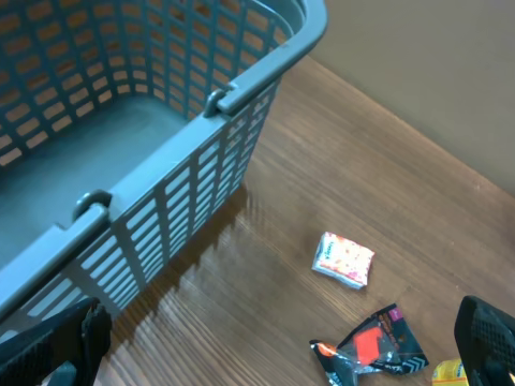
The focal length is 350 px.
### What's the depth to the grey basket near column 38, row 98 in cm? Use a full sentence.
Measured from the camera, the grey basket near column 38, row 98 is 40.7 centimeters away.

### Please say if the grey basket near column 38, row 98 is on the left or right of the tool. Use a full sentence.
Relative to the gripper, the grey basket near column 38, row 98 is on the left.

